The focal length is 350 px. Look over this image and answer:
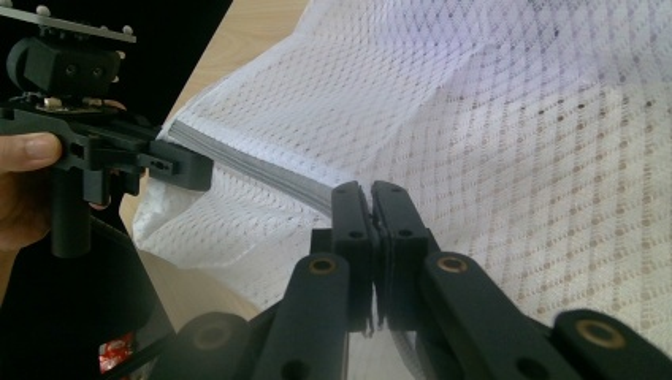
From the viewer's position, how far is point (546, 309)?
11.9cm

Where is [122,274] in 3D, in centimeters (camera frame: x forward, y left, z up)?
(107.9, 67.1, -26.9)

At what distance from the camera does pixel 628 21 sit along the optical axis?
11.7cm

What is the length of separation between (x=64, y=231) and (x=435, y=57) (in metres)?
0.236

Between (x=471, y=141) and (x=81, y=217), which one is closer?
(x=471, y=141)

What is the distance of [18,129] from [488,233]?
215 millimetres

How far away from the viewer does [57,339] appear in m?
1.073

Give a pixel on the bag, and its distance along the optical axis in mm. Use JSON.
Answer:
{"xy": [514, 159], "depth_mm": 142}

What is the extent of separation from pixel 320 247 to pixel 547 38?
0.130m

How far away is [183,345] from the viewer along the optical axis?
0.052 metres

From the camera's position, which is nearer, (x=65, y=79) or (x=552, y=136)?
(x=552, y=136)

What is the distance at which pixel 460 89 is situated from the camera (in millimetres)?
164

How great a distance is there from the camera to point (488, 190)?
14.5cm

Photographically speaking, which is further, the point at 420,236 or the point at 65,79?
the point at 65,79

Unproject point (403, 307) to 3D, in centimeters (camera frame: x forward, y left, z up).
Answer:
(7.8, -1.5, -2.7)

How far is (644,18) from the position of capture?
114 mm

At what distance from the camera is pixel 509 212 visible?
0.459ft

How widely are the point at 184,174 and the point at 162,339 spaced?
138.6 cm
